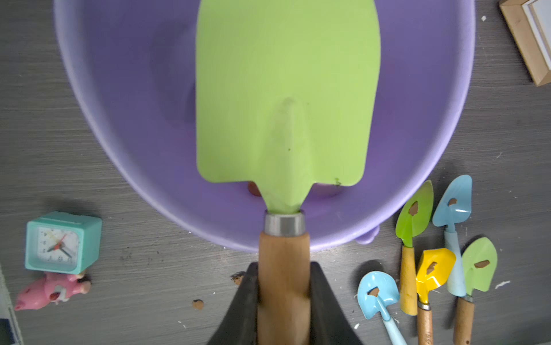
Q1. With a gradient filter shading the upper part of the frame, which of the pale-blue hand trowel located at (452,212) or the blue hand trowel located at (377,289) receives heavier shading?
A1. The pale-blue hand trowel

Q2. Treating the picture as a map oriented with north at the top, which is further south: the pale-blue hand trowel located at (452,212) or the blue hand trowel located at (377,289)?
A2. The blue hand trowel

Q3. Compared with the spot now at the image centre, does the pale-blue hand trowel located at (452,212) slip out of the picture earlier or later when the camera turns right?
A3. Later

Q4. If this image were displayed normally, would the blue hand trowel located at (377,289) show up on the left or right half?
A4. Right

